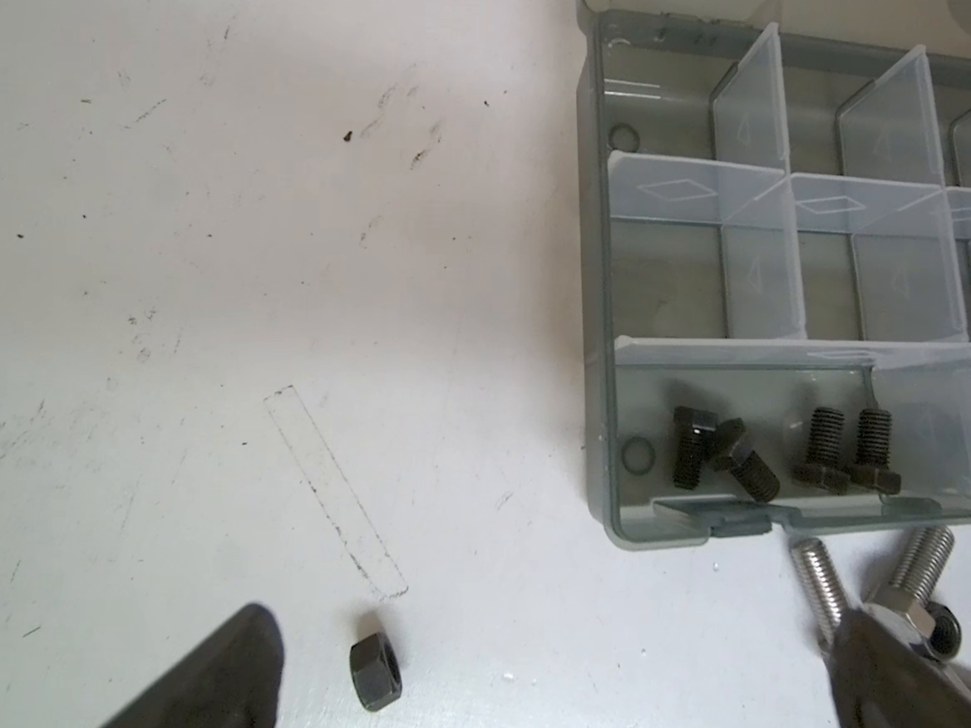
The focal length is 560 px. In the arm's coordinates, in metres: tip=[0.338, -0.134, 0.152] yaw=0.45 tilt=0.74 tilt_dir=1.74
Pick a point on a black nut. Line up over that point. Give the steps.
Black nut: at (372, 661)
Where the gripper would land: (472, 542)
Gap right in the picture ~ -0.036 m
Gap up in the picture ~ -0.035 m
Picture right, in the arm's axes = (cos(yaw), sin(yaw)) = (cos(0.45), sin(0.45)) = (0.900, 0.435)
Picture up, in the arm's axes = (-sin(yaw), cos(yaw)) = (-0.435, 0.900)
Move = gap right * picture right + gap up * picture up = -0.036 * (0.900, 0.435) + (-0.035) * (-0.435, 0.900) = (-0.017, -0.047) m
New position = tip + move = (0.338, -0.134) + (-0.017, -0.047) = (0.321, -0.181) m
Distance to move = sqrt((-0.017)**2 + (-0.047)**2) = 0.050 m
Lined up before the move (within 0.02 m)? 0.050 >= 0.02, so no
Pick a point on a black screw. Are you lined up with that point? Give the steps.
Black screw: at (694, 422)
Where the gripper would land: (472, 542)
Gap right in the picture ~ 0.088 m
Gap up in the picture ~ 0.045 m
Picture right, in the arm's axes = (cos(yaw), sin(yaw)) = (cos(0.45), sin(0.45)) = (0.900, 0.435)
Picture up, in the arm's axes = (-sin(yaw), cos(yaw)) = (-0.435, 0.900)
Move = gap right * picture right + gap up * picture up = 0.088 * (0.900, 0.435) + 0.045 * (-0.435, 0.900) = (0.060, 0.079) m
New position = tip + move = (0.338, -0.134) + (0.060, 0.079) = (0.398, -0.055) m
Distance to move = sqrt(0.060**2 + 0.079**2) = 0.099 m
Lined up (within 0.02 m)? 0.099 >= 0.02, so no
